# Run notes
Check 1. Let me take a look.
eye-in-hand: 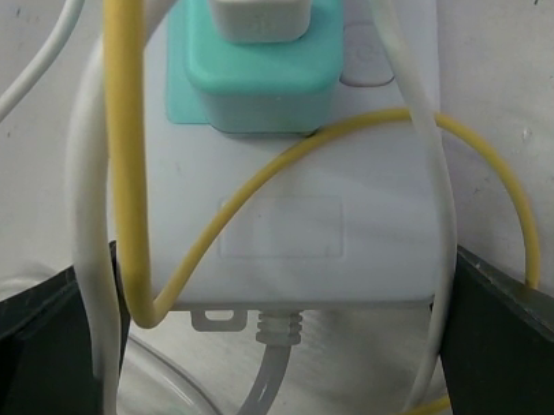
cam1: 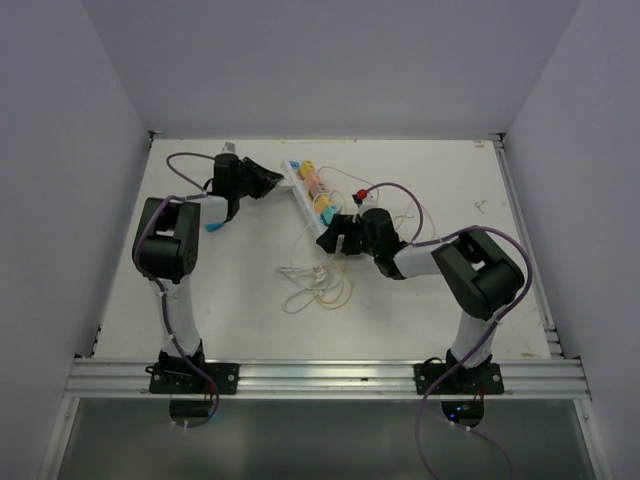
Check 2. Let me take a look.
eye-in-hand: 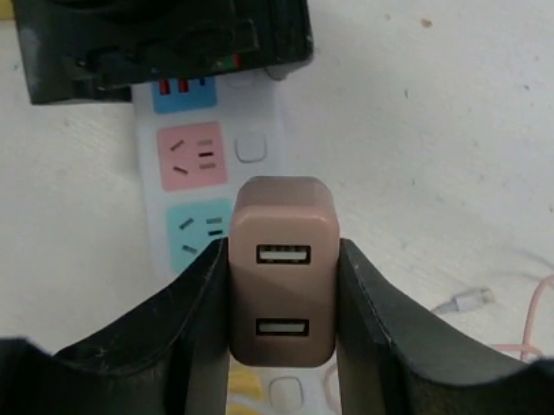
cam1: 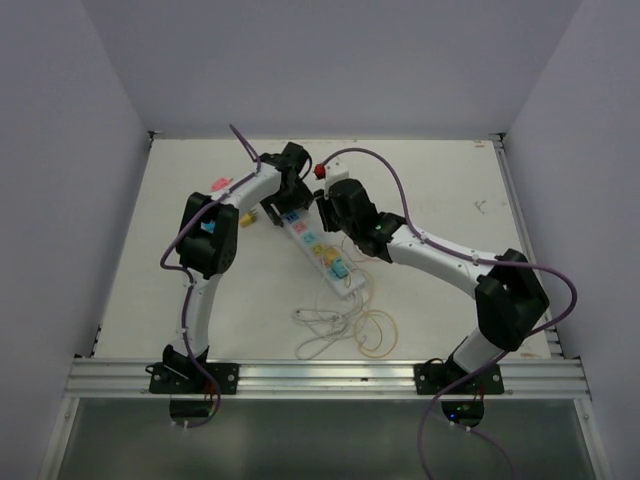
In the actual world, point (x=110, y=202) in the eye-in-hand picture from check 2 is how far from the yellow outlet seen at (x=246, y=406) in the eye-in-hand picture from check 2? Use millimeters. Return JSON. {"value_mm": 276}
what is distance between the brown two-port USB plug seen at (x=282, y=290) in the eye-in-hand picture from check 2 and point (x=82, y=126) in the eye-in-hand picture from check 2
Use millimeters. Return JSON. {"value_mm": 234}
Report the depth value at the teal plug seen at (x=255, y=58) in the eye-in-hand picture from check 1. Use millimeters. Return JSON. {"value_mm": 87}
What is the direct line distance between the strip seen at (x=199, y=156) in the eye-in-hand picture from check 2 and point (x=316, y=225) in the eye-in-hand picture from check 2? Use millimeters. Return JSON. {"value_mm": 168}
